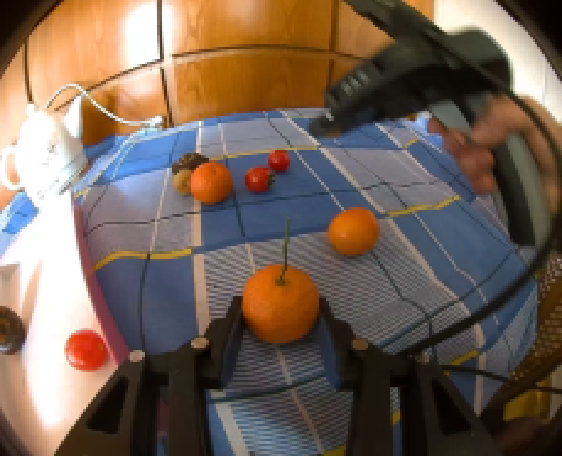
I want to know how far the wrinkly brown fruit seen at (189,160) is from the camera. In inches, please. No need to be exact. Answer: 8 in
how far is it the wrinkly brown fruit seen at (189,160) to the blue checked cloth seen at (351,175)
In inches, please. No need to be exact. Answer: 7 in
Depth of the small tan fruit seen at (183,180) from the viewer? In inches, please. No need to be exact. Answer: 7 in
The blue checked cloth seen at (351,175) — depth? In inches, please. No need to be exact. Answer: 9 in
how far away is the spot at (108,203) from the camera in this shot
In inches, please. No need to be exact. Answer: 7 in
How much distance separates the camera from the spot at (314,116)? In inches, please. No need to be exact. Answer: 16 in
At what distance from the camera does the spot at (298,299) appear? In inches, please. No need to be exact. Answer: 4 in
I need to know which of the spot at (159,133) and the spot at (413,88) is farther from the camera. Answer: the spot at (159,133)
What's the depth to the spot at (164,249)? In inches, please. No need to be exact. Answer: 6 in
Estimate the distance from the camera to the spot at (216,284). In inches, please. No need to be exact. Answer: 5 in
